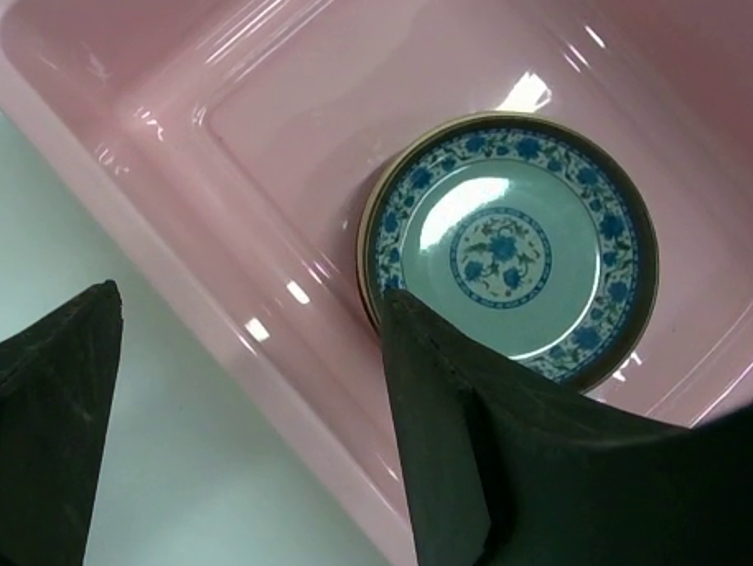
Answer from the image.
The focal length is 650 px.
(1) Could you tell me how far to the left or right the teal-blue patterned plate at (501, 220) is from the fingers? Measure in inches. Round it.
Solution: 5 in to the right, roughly.
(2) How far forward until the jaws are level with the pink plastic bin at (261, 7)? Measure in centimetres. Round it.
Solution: 26 cm more.
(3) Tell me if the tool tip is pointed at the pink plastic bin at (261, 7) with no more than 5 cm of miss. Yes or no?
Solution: No.
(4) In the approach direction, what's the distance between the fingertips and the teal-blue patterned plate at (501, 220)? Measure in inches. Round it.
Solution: The teal-blue patterned plate at (501, 220) is 5 in ahead.
